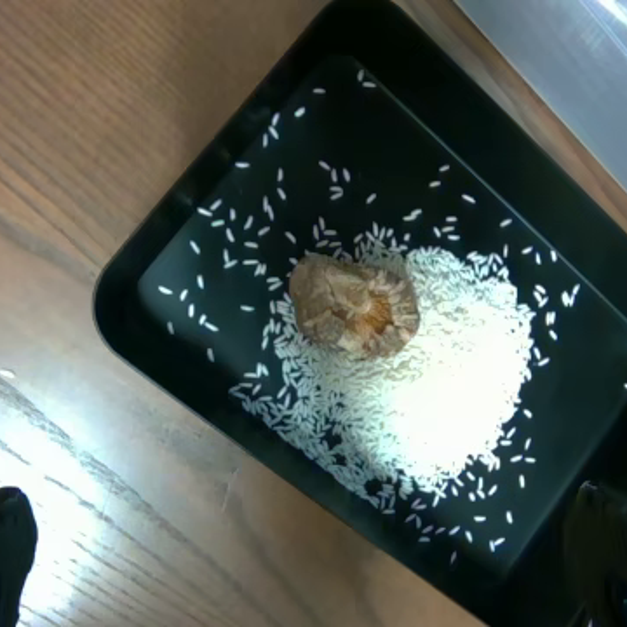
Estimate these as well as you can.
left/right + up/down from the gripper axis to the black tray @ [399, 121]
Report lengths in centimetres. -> Right: 4.9 cm / up: 3.4 cm.
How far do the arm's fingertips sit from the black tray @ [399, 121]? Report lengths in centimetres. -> 23.4 cm.
